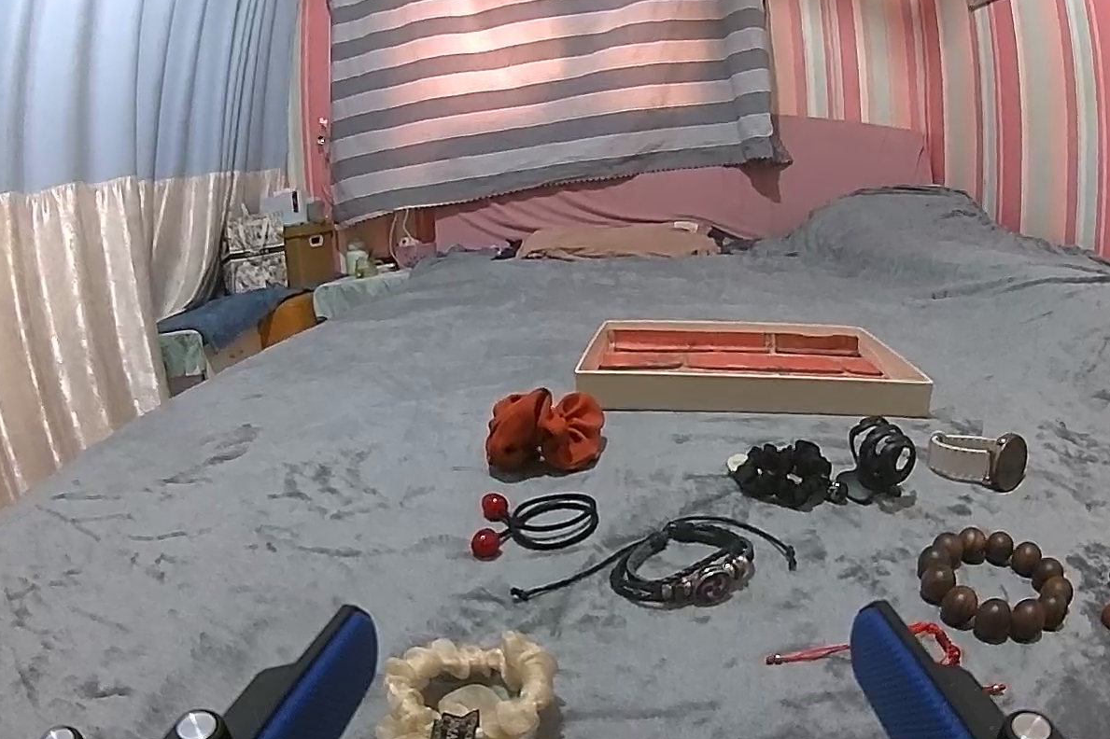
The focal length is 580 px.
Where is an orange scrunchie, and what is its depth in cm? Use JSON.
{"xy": [527, 428], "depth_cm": 37.9}
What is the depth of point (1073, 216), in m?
1.16
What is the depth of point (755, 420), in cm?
47.3
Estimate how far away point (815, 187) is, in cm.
195.0
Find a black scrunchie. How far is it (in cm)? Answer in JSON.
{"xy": [797, 462], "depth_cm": 36.3}
